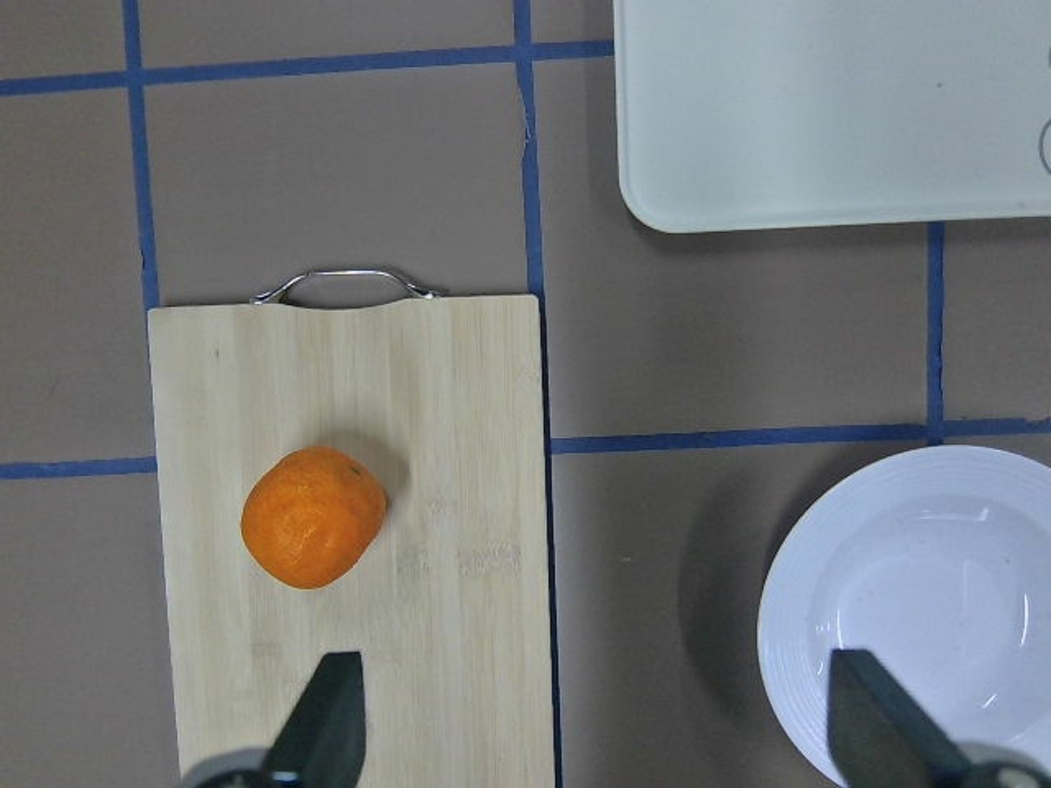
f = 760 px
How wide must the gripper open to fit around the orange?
2.9 inches

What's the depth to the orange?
16.5 inches

